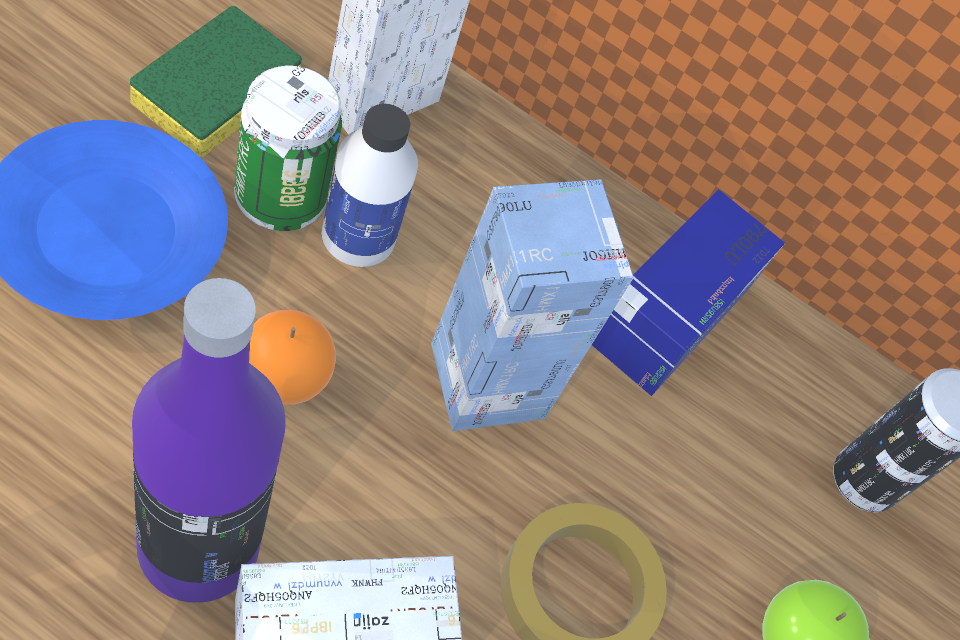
Q: How far away does the box @ (528, 301) sit from the point where this was shot? Report lengths in m. Format: JSON
A: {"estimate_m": 0.72}
Q: How far away does the jar @ (287, 147) sit from the point where this was shot? Report lengths in m. Format: JSON
A: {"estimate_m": 0.83}
Q: How far away does the plate @ (107, 219) sit from the point where this was shot? Report lengths in m. Format: JSON
A: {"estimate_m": 0.89}
Q: How far away does the spot at (651, 80) sit from the point where this was shot? Report lengths in m. Format: JSON
A: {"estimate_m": 1.37}
Q: How far away does the bottle @ (370, 188) sit from the point where this was shot? Report lengths in m. Format: JSON
A: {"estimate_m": 0.84}
Q: How far away does the spot at (360, 491) sit from the point where this was shot? Report lengths in m. Format: JSON
A: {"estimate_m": 0.83}
Q: Measure the straight-line distance from the bottle @ (370, 188) to the box @ (528, 301). Report lengths in m. Format: JSON
A: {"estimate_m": 0.17}
